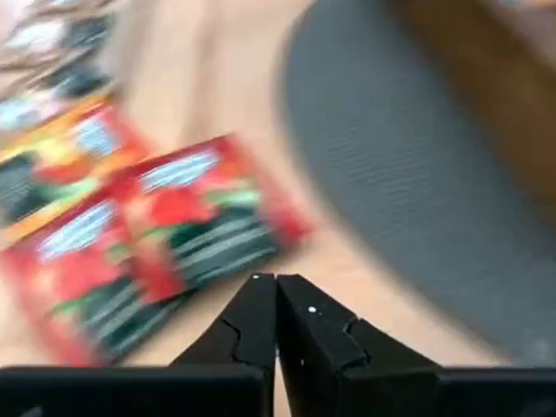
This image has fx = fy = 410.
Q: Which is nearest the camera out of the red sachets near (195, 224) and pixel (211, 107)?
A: the red sachets near (195, 224)
